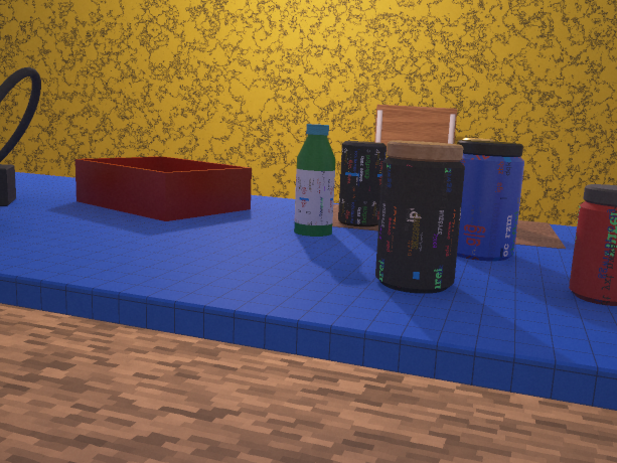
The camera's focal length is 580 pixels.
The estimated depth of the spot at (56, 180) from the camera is 120.0 cm.
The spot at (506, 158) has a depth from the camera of 64.7 cm.
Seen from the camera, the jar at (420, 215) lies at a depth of 51.6 cm.
